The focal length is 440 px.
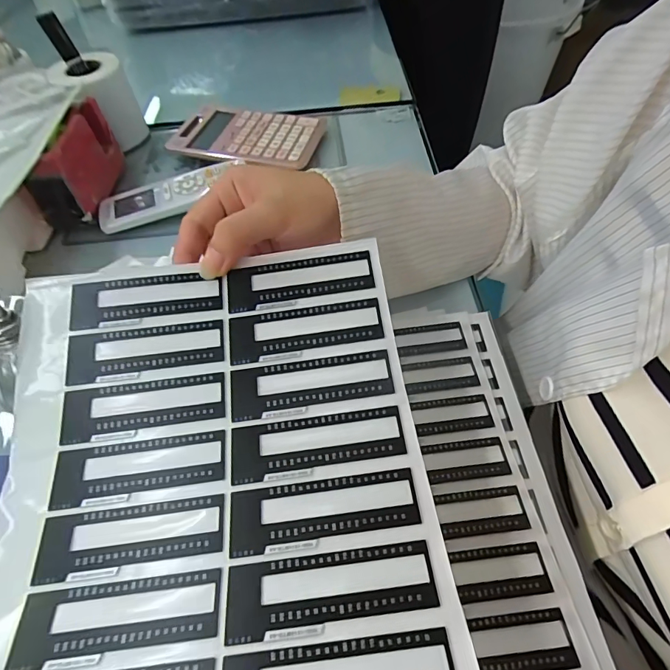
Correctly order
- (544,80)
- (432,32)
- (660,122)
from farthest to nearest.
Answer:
(544,80), (432,32), (660,122)

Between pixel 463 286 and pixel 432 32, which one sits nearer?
pixel 463 286

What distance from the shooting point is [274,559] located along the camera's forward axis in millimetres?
195

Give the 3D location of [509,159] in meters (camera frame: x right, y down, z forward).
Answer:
(0.143, -0.144, 0.363)

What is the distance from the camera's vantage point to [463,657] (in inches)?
6.44

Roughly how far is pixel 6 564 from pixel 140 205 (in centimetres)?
35.5

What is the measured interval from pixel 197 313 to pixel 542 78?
154.9cm

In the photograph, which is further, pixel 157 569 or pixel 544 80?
pixel 544 80

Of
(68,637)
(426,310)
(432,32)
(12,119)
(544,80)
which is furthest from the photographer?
(544,80)

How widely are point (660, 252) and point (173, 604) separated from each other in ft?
0.87

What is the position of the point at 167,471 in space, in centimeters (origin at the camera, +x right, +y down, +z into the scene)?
(-8.4, 6.9, 22.2)

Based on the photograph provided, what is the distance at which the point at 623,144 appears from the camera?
262 millimetres

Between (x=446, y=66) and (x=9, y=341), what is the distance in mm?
1107

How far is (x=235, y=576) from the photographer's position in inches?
7.58

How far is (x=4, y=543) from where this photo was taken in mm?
210

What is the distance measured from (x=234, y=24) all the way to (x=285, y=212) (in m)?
0.78

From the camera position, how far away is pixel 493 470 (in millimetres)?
278

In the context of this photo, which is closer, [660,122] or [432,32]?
[660,122]

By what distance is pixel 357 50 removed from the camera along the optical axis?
0.94 metres

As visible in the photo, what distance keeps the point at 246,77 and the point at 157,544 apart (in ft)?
3.19

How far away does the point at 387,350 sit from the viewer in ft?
0.80

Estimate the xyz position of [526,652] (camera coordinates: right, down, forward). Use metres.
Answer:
(0.096, 0.160, 0.223)

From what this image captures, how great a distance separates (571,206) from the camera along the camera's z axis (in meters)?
0.29
